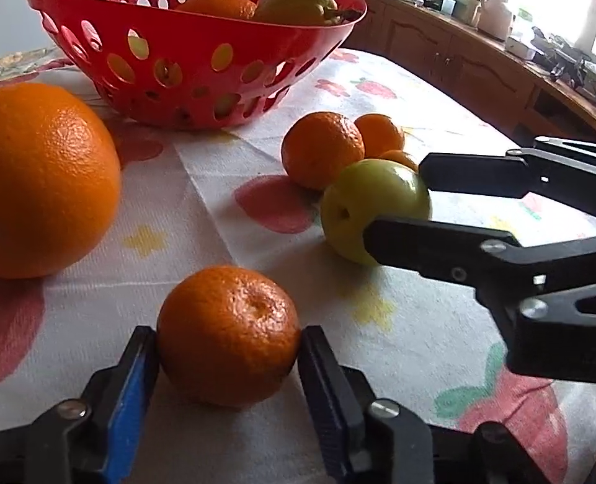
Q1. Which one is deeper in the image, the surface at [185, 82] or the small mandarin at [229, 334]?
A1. surface at [185, 82]

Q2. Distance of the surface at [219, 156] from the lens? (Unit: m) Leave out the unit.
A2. 0.225

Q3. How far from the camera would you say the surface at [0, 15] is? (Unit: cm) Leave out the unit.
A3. 117.4

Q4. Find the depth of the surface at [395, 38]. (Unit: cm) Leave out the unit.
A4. 148.0

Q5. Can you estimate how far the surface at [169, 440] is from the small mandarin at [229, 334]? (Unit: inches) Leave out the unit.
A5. 1.9

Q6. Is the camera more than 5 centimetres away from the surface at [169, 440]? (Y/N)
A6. Y

